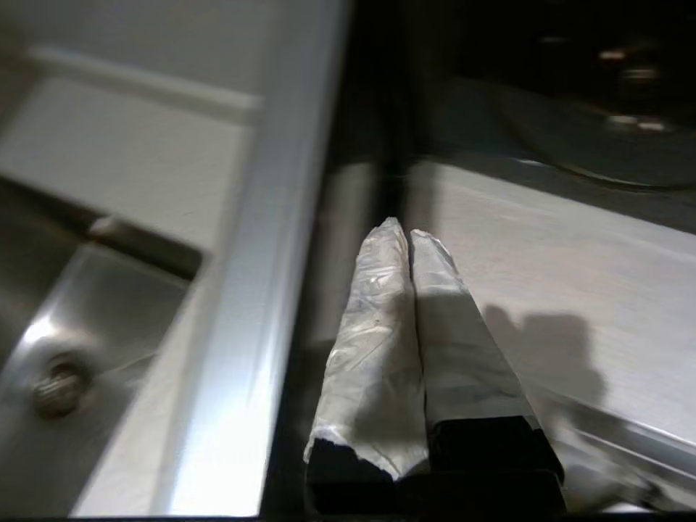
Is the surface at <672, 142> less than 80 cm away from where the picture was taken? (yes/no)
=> Yes
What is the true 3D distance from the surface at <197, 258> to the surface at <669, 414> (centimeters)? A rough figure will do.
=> 48 cm
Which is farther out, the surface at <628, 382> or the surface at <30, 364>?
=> The surface at <30, 364>
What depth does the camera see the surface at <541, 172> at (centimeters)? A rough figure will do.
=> 43 cm
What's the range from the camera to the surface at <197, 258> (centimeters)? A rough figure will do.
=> 54 cm
